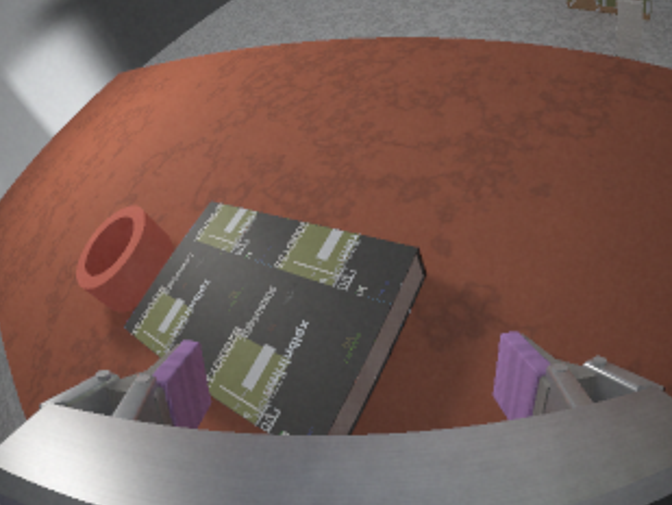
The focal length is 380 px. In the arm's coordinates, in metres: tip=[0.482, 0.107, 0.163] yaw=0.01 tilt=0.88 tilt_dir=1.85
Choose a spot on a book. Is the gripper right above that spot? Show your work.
Book: at (283, 314)
Going straight down, the gripper lands at: (406, 425)
Error right in the picture ≈ -0.068 m
Error up in the picture ≈ 0.073 m
Picture right, in the arm's axes = (cos(yaw), sin(yaw)) = (cos(0.01), sin(0.01)) = (1.000, 0.010)
Picture up, in the arm's axes = (-sin(yaw), cos(yaw)) = (-0.010, 1.000)
Move = error right × picture right + error up × picture up = -0.068 × (1.000, 0.010) + 0.073 × (-0.010, 1.000) = (-0.069, 0.072) m
New position = tip + move = (0.482, 0.107) + (-0.069, 0.072) = (0.413, 0.179) m
Length of the move = √((-0.069)² + 0.072²) = 0.100 m
Lined up (within 0.02 m)? 0.100 ≥ 0.02, so no
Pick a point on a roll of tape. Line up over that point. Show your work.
Roll of tape: at (133, 264)
Going straight down, the gripper lands at: (406, 425)
Error right in the picture ≈ -0.236 m
Error up in the picture ≈ 0.145 m
Picture right, in the arm's axes = (cos(yaw), sin(yaw)) = (cos(0.01), sin(0.01)) = (1.000, 0.010)
Picture up, in the arm's axes = (-sin(yaw), cos(yaw)) = (-0.010, 1.000)
Move = error right × picture right + error up × picture up = -0.236 × (1.000, 0.010) + 0.145 × (-0.010, 1.000) = (-0.237, 0.143) m
New position = tip + move = (0.482, 0.107) + (-0.237, 0.143) = (0.245, 0.250) m
Length of the move = √((-0.237)² + 0.143²) = 0.277 m
Lined up before moving (within 0.02 m)? 0.277 ≥ 0.02, so no
